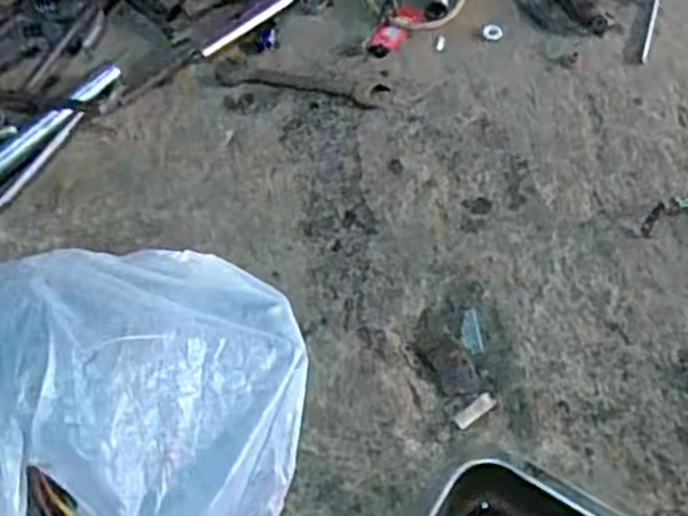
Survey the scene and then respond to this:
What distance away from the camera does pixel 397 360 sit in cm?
58.1

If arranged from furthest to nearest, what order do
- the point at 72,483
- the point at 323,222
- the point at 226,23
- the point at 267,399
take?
1. the point at 226,23
2. the point at 323,222
3. the point at 267,399
4. the point at 72,483

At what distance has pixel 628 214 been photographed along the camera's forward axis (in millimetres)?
620

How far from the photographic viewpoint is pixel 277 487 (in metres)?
0.52

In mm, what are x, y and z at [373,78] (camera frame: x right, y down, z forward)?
(27, -165, 711)

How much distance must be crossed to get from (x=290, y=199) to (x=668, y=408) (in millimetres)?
334

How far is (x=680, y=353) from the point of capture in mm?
561

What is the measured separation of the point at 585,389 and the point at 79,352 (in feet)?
1.13

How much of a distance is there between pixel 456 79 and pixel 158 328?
14.49 inches

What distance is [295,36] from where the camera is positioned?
0.74 meters

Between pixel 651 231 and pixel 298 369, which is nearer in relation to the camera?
pixel 298 369

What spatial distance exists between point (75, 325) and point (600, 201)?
412 mm

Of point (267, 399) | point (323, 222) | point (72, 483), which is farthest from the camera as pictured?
point (323, 222)

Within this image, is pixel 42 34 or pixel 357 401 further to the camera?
pixel 42 34

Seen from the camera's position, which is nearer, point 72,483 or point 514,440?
point 72,483

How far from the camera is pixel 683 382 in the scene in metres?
0.55

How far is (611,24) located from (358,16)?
0.24 meters

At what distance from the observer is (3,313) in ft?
1.57

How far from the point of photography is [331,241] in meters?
0.63

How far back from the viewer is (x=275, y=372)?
20.27 inches

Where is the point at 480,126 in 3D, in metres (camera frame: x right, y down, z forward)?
(0.119, -0.115, 0.676)

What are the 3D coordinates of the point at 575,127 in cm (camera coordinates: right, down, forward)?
(20.1, -11.3, 66.8)

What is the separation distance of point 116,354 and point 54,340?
36 millimetres
